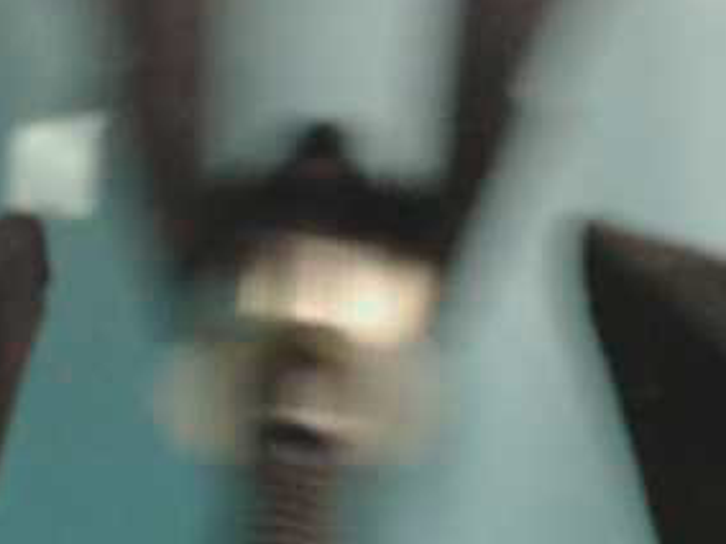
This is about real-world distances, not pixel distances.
The distance separating point <90, 438> and point <14, 136> is roughly 48 mm.
When point <100, 504> and point <706, 31> are compared by camera distance, the farther is point <706, 31>.
Along the camera's viewing axis, point <90, 438> is 241 mm out.
From the lens, point <527, 486> is about 247 mm away.
The camera sees point <77, 445> at a depth of 240 mm.
From the look of it, point <14, 136> is 251 mm from the camera.
Taking depth into account, point <77, 445> and point <527, 486> are 67 mm apart.
